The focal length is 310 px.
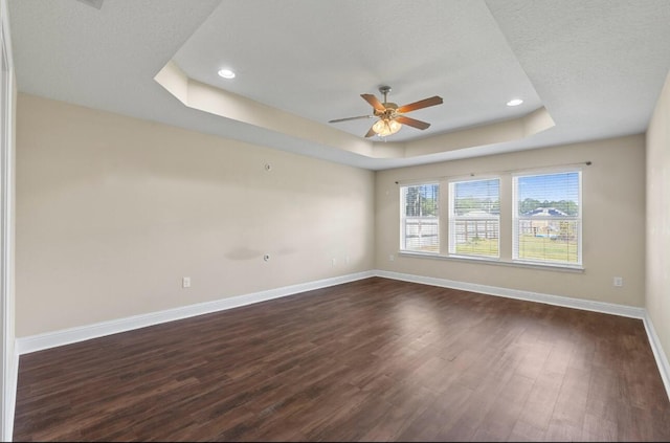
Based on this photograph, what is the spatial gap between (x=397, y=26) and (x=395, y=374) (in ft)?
8.94

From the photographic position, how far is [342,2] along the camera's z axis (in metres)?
2.07

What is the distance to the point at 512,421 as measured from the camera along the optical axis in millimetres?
1937

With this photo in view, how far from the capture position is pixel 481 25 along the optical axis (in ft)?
7.52

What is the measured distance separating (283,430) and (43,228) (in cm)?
304

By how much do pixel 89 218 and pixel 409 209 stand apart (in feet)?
17.6

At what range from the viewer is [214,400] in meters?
2.15

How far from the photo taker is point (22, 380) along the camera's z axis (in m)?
2.41

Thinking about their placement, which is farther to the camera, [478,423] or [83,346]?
[83,346]

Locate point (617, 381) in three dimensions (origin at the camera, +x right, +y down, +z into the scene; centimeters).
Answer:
(221, 125, 241)

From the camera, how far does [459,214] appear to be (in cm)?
586

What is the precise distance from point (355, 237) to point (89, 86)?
4.85 metres

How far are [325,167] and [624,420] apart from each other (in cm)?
498

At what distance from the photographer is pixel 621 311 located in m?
4.16

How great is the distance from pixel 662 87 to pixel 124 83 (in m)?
4.70

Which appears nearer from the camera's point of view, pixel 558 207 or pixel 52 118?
pixel 52 118

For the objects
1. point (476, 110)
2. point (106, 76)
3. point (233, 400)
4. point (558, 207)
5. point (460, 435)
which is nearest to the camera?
point (460, 435)

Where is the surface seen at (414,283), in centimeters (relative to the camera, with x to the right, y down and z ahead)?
(158, 123, 615)

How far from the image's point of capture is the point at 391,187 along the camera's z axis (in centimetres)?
679

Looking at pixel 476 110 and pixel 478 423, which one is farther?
pixel 476 110

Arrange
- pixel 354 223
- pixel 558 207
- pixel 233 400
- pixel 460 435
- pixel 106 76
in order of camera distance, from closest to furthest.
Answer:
pixel 460 435, pixel 233 400, pixel 106 76, pixel 558 207, pixel 354 223

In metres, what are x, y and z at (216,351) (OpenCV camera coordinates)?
(-1.14, 1.25, 2.96)

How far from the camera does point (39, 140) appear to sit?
301cm
